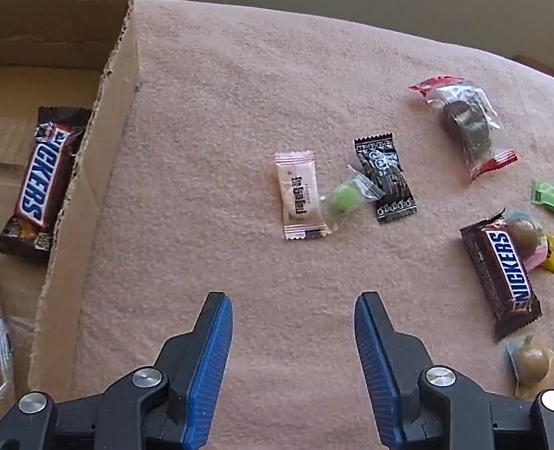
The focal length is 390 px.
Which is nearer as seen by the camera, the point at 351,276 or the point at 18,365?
the point at 18,365

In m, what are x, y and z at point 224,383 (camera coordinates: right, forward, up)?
(-0.024, 0.170, -0.073)

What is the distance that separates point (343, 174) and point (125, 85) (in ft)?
0.436

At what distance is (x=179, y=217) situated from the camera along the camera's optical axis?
198 millimetres

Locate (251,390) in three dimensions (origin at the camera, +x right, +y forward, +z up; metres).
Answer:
(-0.012, 0.171, -0.077)

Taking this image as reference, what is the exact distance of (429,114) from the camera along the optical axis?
0.854ft

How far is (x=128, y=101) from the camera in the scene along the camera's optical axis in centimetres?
20.5

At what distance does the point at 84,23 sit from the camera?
7.30 inches

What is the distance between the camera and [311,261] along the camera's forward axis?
0.203m

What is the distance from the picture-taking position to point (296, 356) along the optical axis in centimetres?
18.4

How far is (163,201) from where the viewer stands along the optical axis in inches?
7.84

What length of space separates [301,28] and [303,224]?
0.513ft

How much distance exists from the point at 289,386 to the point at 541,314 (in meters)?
0.169

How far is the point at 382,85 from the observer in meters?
0.261

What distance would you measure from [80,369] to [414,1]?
0.771 meters

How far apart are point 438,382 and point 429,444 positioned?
0.014 m

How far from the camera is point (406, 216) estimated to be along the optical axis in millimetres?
224

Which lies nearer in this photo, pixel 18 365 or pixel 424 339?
pixel 18 365

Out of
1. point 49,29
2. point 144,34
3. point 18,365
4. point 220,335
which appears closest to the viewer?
point 220,335

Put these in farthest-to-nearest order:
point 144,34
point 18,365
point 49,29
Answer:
point 144,34 > point 49,29 > point 18,365

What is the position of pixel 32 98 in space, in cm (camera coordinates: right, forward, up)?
(-15.3, 20.0, 7.5)

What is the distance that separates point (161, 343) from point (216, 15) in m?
0.222
